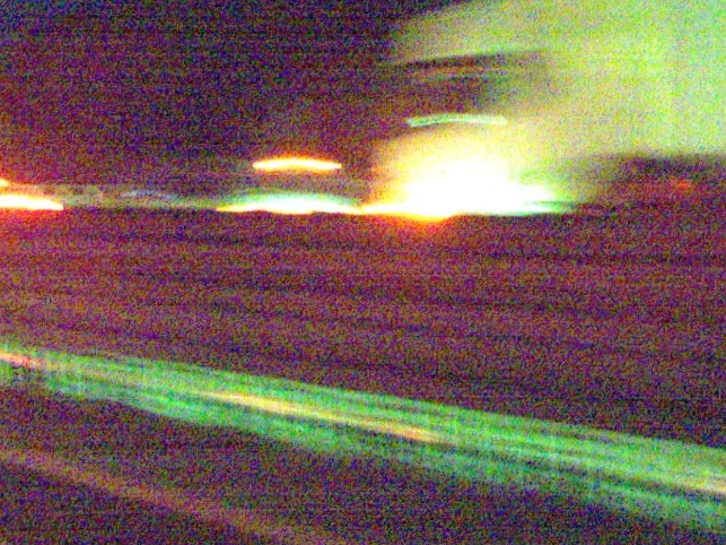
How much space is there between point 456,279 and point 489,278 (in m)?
0.22

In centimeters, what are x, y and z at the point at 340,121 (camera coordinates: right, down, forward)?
(-130, -879, 6671)

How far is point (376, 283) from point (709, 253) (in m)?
1.48

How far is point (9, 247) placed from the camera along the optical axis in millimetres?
6791

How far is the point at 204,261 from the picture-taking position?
18.4 feet

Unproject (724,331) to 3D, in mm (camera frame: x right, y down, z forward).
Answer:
(1227, 190, 3820)

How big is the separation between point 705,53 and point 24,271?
751 cm

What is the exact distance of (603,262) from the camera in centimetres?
413

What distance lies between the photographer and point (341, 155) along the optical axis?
61.9 m

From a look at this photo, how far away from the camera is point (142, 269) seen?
6.03 meters

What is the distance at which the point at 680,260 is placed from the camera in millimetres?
4051

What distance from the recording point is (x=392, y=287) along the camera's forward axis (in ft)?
16.0

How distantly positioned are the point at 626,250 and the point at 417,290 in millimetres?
934

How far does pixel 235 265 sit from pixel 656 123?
10131 mm

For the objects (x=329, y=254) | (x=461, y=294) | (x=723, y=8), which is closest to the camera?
(x=461, y=294)

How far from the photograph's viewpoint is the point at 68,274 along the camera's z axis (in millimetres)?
6435

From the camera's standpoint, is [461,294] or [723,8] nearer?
[461,294]

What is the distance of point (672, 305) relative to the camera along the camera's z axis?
4.04 metres

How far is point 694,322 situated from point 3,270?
4445 mm

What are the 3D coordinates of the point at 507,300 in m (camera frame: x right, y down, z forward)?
(0.58, 0.10, 4.52)

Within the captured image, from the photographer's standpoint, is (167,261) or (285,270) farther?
(167,261)

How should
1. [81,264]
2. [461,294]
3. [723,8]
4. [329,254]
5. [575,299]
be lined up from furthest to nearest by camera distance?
[723,8] > [81,264] > [329,254] > [461,294] > [575,299]

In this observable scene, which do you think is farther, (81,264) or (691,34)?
(691,34)
